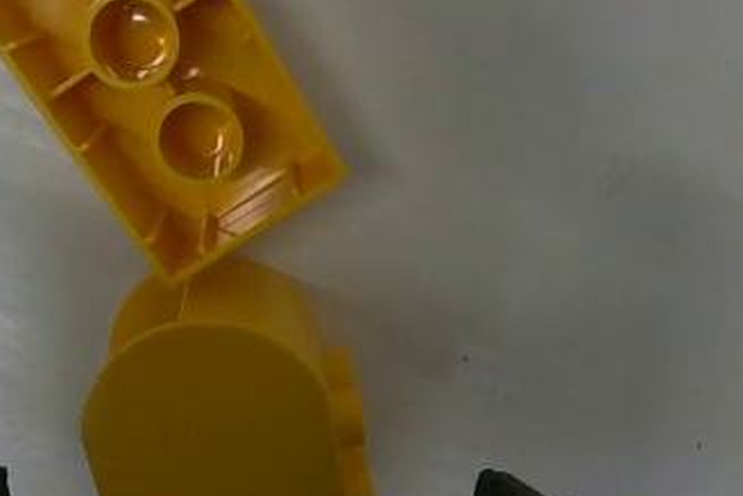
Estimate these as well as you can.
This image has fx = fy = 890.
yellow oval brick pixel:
(220, 485)
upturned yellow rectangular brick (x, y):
(114, 44)
